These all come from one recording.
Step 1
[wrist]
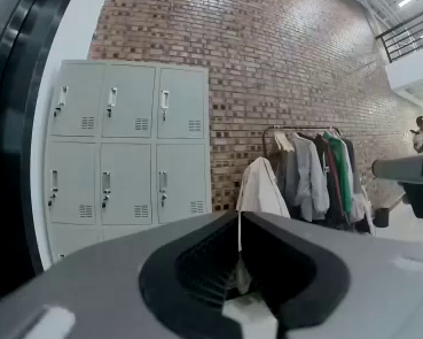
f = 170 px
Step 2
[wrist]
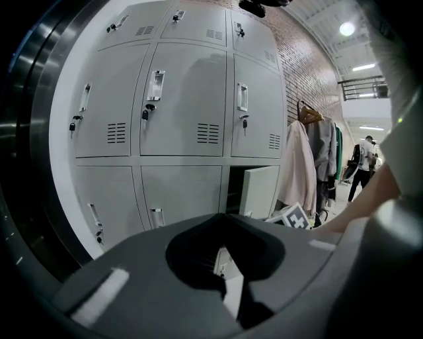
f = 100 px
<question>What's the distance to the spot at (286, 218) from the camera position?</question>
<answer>15.1cm.</answer>
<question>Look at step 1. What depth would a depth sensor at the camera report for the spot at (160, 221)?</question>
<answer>84.0cm.</answer>
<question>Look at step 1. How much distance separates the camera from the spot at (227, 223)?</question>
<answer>10.1cm.</answer>
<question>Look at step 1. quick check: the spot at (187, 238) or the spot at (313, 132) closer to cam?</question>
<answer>The spot at (187, 238).</answer>
